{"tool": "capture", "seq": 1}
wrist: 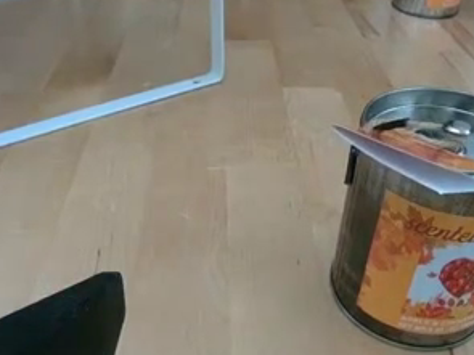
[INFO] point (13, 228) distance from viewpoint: 284 millimetres
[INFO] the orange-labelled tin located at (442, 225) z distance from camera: 182 millimetres
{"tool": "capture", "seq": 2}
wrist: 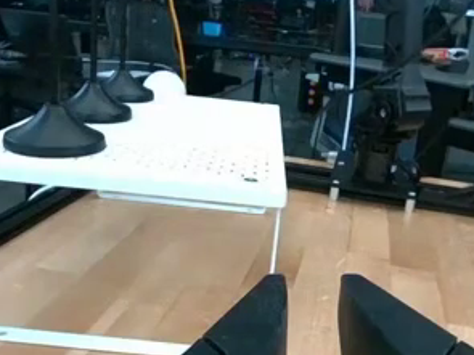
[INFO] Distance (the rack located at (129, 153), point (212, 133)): 93 millimetres
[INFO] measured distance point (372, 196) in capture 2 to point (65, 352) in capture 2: 496 millimetres
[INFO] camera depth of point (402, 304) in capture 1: 211 millimetres
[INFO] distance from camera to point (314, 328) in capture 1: 232 millimetres
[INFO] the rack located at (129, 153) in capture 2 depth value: 382 millimetres
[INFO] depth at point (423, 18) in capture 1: 587 millimetres
